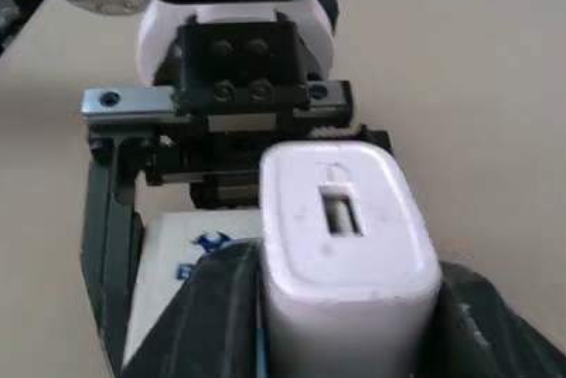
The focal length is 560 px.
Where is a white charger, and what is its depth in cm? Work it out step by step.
Position in the image: (351, 265)
Edge pixels: (265, 313), (429, 314)
Size in the image = sqrt((429 - 265)^2 + (314 - 313)^2) = 164 px
True size: about 2.2 cm
Depth = focal length * true size / size in the image = 560 * 2.2 / 164 = 7.5 cm
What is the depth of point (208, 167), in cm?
16.3
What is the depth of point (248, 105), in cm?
14.9
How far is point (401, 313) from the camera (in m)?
0.07
